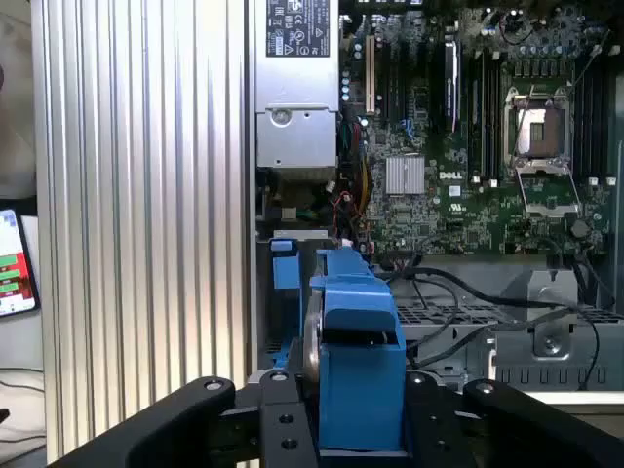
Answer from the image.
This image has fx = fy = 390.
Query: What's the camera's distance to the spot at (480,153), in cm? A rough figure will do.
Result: about 43 centimetres
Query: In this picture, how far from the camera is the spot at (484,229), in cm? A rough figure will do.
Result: about 45 centimetres
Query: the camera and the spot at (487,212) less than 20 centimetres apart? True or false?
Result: false
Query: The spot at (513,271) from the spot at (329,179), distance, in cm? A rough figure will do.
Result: about 26 centimetres
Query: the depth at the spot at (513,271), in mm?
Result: about 464 millimetres
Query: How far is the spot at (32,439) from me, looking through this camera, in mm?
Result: about 572 millimetres
